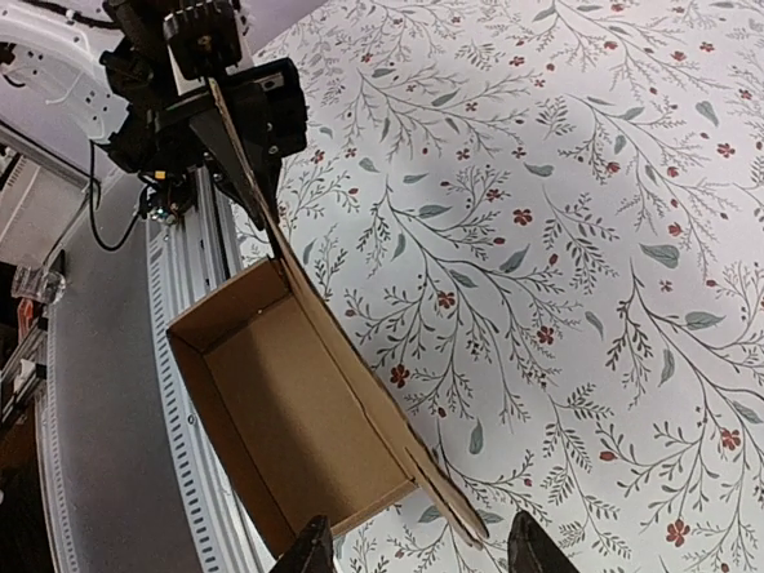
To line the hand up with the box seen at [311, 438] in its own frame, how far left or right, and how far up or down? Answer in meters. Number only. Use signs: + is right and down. -0.067, 0.104
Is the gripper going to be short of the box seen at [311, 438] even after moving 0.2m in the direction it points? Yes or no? no
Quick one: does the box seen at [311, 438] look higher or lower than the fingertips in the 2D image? higher
